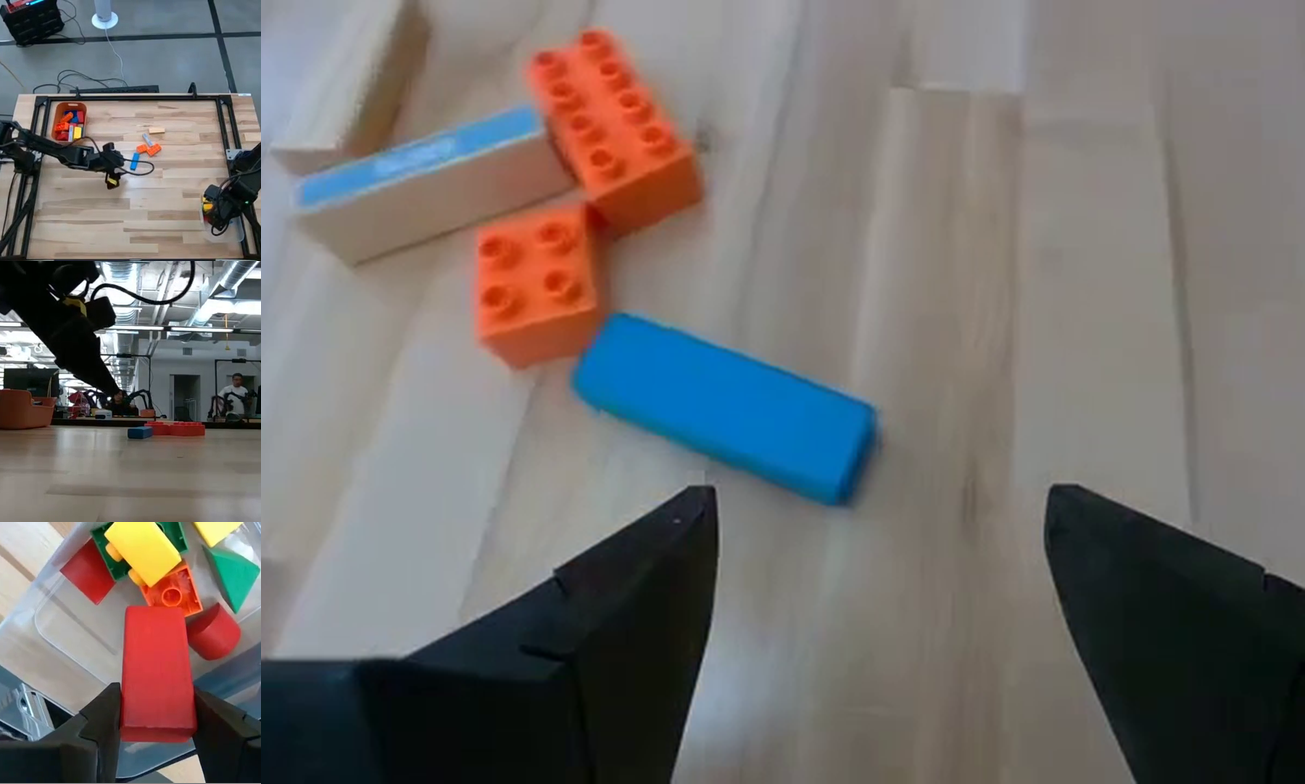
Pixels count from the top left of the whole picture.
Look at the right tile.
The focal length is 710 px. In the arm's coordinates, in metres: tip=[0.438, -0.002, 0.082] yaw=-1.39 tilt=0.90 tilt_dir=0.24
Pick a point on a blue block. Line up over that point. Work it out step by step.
Blue block: pixel (728, 408)
Spot straight below the gripper: (879, 623)
Error right in the picture: about -0.035 m
Error up in the picture: about 0.047 m
Picture right, in the arm's axes = (cos(yaw), sin(yaw)) = (cos(-1.39), sin(-1.39)) = (0.180, -0.984)
Picture up, in the arm's axes = (-sin(yaw), cos(yaw)) = (0.984, 0.180)
Move = error right * picture right + error up * picture up = -0.035 * (0.180, -0.984) + 0.047 * (0.984, 0.180) = (0.040, 0.043) m
New position = tip + move = (0.438, -0.002) + (0.040, 0.043) = (0.478, 0.041) m
Length of the move = sqrt(0.040^2 + 0.043^2) = 0.059 m
Already lined up (within 0.02 m)? 0.059 >= 0.02, so no
